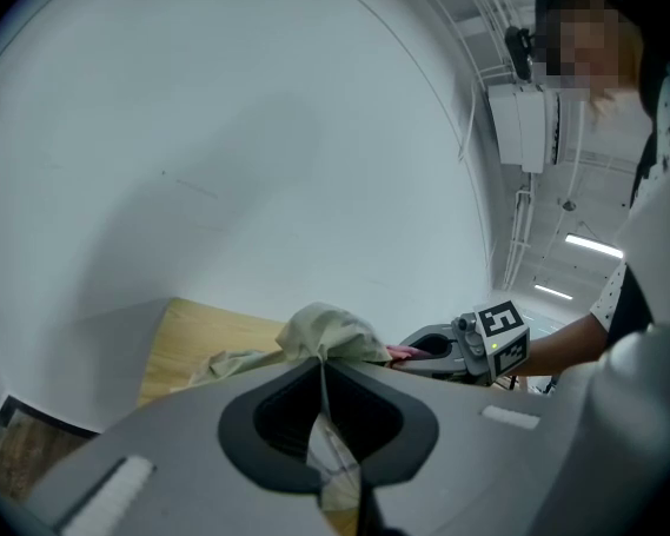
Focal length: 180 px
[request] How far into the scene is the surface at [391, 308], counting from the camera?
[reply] 0.875 meters.
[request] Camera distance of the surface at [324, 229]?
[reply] 0.523 meters.
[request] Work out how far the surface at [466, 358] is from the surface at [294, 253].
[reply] 0.441 meters.
